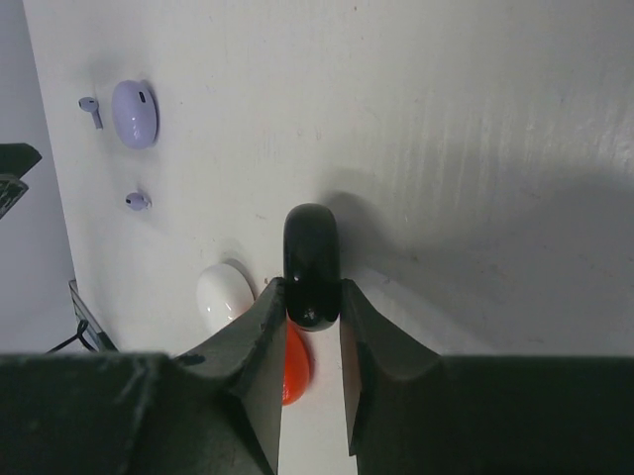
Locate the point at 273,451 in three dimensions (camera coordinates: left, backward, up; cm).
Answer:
(1.1, -9.7, -5.3)

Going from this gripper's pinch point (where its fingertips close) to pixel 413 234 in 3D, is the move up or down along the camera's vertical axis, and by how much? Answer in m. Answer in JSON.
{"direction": "up", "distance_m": 0.020}

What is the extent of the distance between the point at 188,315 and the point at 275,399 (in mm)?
239

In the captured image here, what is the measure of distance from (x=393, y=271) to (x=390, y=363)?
81 millimetres

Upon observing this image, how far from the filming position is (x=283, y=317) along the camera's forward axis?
119 mm

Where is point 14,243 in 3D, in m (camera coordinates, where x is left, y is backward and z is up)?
(0.545, -0.683, -0.007)

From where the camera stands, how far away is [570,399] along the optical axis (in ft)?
0.10

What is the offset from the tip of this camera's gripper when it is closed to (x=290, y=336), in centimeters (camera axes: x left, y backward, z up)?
(1.2, -4.4, -3.1)

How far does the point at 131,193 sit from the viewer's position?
36.2cm

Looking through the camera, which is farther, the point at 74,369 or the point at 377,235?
the point at 377,235

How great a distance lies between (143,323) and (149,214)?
0.15 m

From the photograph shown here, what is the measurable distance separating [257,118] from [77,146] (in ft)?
1.31

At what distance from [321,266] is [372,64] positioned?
0.07 metres

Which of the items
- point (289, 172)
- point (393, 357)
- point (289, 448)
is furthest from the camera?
point (289, 448)

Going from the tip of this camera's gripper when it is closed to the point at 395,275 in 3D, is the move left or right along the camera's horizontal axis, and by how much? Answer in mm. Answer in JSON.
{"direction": "right", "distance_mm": 31}

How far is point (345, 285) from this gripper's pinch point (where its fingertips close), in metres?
0.02

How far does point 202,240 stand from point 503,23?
0.22 metres

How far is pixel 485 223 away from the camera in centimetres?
11.8

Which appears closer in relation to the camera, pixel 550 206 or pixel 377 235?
pixel 550 206

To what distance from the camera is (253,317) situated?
102 millimetres

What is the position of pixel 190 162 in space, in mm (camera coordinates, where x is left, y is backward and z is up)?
(85, -257, 52)

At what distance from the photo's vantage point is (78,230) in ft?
1.91

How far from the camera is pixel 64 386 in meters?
0.03

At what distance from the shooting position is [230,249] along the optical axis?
0.787 feet

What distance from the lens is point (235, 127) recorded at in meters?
0.21

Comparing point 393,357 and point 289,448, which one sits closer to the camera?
point 393,357

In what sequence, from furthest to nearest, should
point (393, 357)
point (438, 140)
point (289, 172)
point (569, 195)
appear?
point (289, 172), point (438, 140), point (569, 195), point (393, 357)
